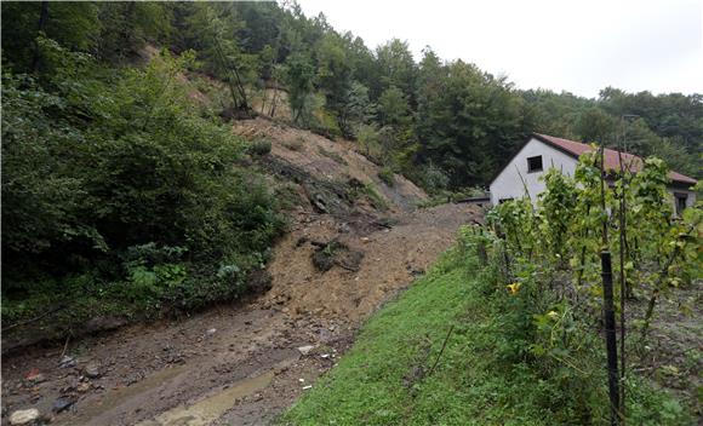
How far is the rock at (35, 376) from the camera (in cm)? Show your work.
Edges: (24, 378), (45, 378)
Physical span ≈ 30.1 cm
Span in the image = 45 − 24 = 21 px
Focal length ≈ 340 px
Depth = focal length × physical span / span in the image = 340 × 30.1 / 21 = 487.3 cm
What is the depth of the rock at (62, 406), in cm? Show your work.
Edges: (51, 410), (74, 399)
Physical span ≈ 33.0 cm
Span in the image = √((74 − 51)² + (410 − 399)²) = 25 px
Depth = focal length × physical span / span in the image = 340 × 33.0 / 25 = 448.8 cm
